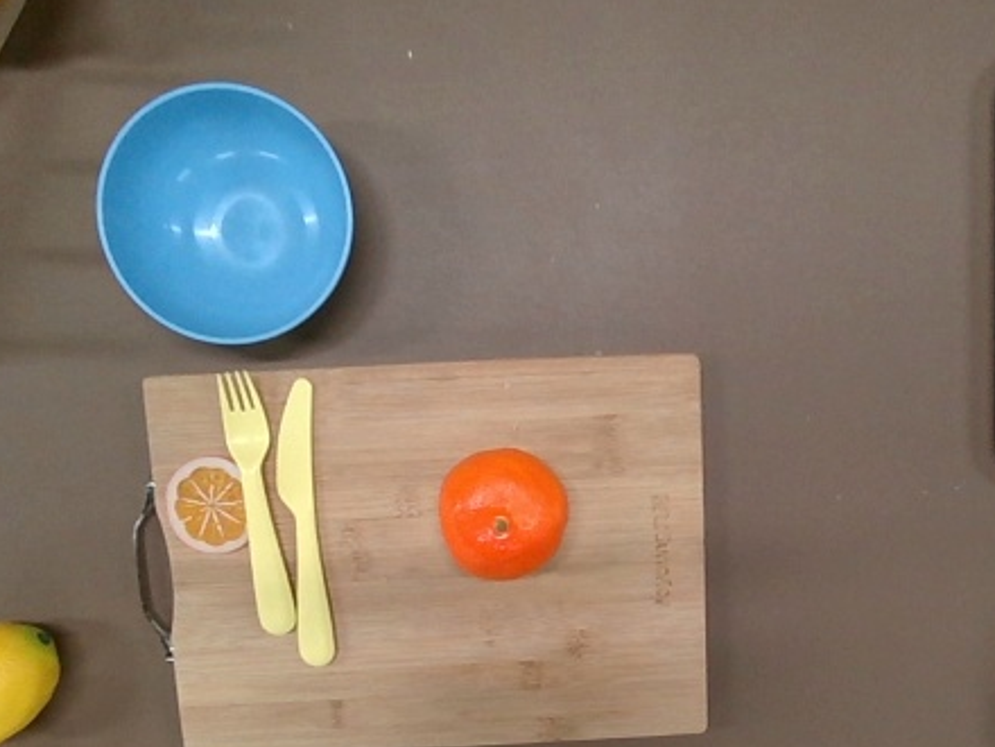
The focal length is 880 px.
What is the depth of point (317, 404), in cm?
52.0
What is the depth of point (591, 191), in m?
0.52
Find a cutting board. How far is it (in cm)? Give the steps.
Pixel: (584, 648)
Endpoints: (171, 566), (702, 544)
Span in the image = √((702 - 171)² + (566 - 544)²) = 531 px
True span ≈ 32.3 cm
Distance = focal length · true span / span in the image = 880 · 32.3 / 531 = 53.5 cm
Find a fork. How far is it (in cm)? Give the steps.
Pixel: (243, 417)
Endpoints: (237, 371), (280, 633)
Span in the image = √((280 - 237)² + (633 - 371)²) = 266 px
True span ≈ 15.8 cm
Distance = focal length · true span / span in the image = 880 · 15.8 / 266 = 52.3 cm
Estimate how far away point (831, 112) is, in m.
0.52
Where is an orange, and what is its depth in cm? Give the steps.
Pixel: (505, 501)
Endpoints: (439, 513), (568, 513)
Span in the image = 568 - 439 = 129 px
True span ≈ 7.2 cm
Distance = focal length · true span / span in the image = 880 · 7.2 / 129 = 49.1 cm
